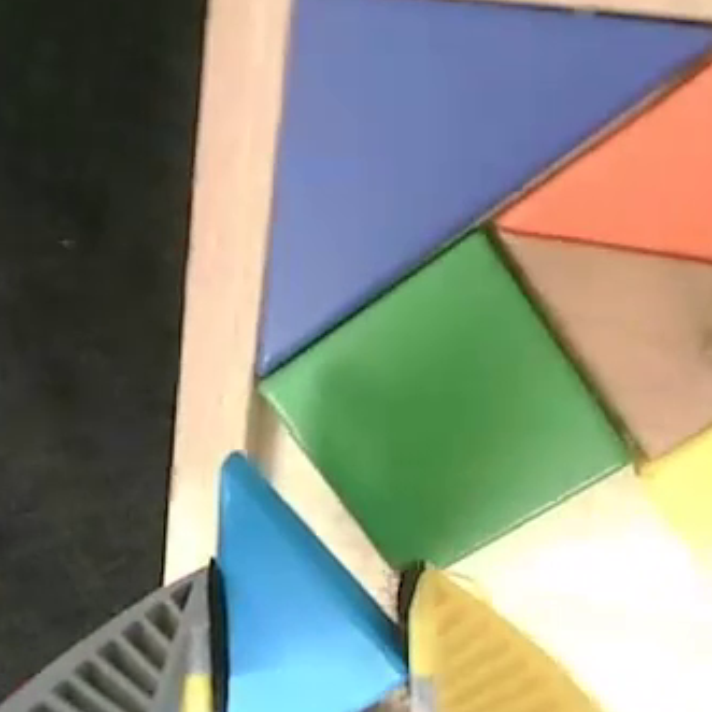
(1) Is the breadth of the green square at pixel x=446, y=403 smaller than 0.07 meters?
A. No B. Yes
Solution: B
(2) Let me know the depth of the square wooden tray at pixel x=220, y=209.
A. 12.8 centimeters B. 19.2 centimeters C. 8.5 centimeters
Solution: A
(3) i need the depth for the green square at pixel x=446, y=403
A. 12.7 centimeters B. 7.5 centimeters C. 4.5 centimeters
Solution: A
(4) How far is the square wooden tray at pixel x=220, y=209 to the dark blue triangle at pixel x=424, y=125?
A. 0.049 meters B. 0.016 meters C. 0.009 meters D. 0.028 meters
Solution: D
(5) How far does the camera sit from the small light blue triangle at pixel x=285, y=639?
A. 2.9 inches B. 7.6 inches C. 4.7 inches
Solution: C
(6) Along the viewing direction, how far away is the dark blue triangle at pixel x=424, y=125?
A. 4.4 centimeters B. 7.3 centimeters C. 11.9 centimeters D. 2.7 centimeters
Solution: C
